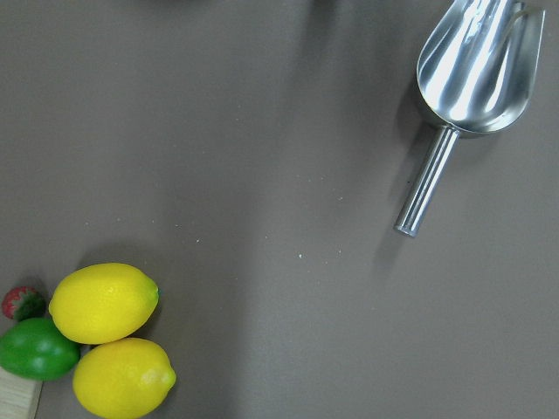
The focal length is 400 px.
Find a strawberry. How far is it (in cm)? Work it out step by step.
Location: (24, 303)
Opposite edges: (24, 286), (24, 319)
Apparent span = 319 − 286 = 33 px
Physical span ≈ 2.9 cm
Distance from the camera = focal length × physical span / apparent span = 400 × 2.9 / 33 = 35.2 cm
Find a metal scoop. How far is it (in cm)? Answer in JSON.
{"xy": [478, 57], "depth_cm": 34.7}
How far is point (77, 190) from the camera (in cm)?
38.2
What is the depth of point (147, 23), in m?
0.376
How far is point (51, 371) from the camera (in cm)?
34.6
